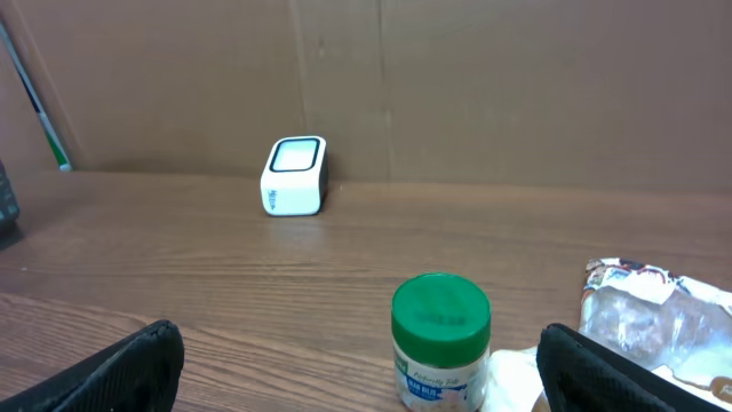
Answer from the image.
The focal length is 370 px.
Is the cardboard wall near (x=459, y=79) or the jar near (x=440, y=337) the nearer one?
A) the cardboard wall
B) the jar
B) the jar
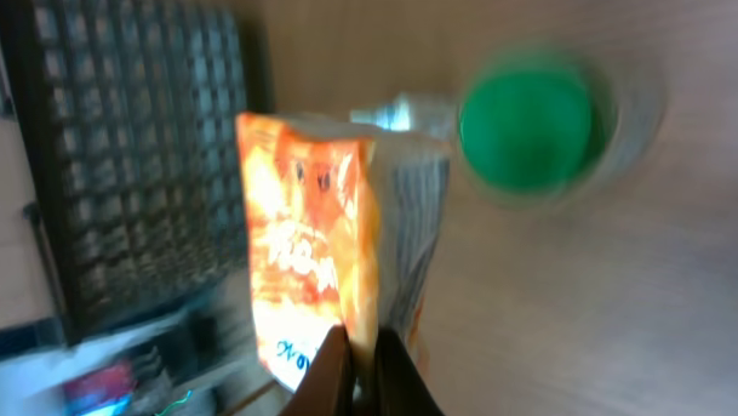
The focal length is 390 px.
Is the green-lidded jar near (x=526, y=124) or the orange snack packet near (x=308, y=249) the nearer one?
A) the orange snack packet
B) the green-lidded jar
A) the orange snack packet
